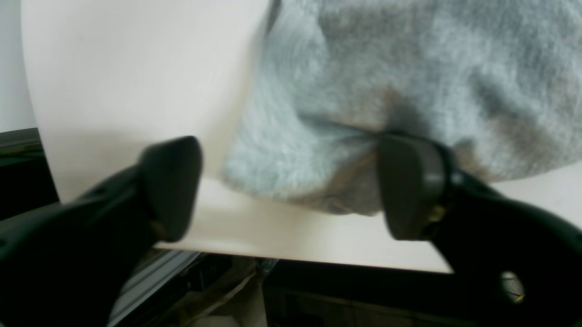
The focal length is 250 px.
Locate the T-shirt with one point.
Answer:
(408, 67)

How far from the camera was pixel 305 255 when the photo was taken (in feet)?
0.590

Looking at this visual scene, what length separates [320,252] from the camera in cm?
17.5

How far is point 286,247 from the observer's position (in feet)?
0.600

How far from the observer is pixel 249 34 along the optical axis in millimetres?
145

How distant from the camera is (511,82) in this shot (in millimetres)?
110
